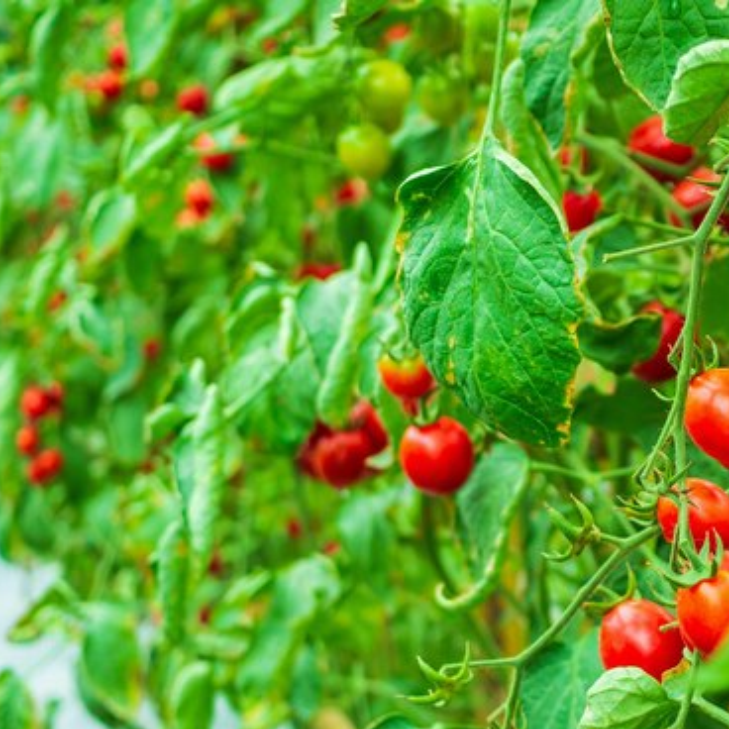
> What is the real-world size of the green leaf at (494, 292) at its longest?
~8.0 centimetres.
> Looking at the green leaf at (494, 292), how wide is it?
~4.7 centimetres.
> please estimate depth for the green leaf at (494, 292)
~55.8 centimetres.
